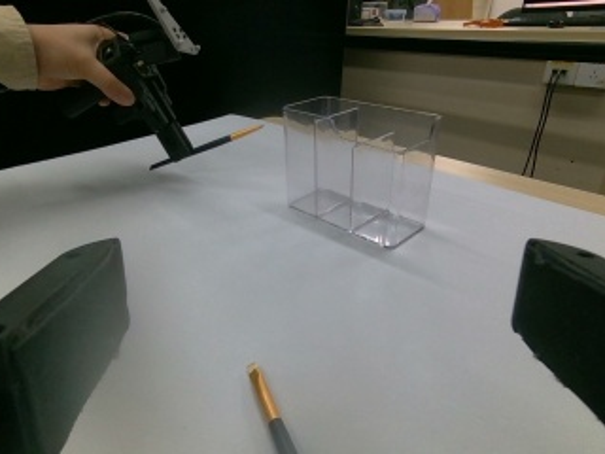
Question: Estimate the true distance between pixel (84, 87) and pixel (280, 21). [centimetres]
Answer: Around 85.3 centimetres

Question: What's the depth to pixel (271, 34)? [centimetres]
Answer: Around 113.5 centimetres

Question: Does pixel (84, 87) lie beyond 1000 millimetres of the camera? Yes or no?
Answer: No

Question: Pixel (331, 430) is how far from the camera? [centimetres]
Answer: Around 20.3 centimetres

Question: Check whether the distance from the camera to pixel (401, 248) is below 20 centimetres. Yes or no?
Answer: No

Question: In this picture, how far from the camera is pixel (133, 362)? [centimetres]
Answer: Around 24.2 centimetres

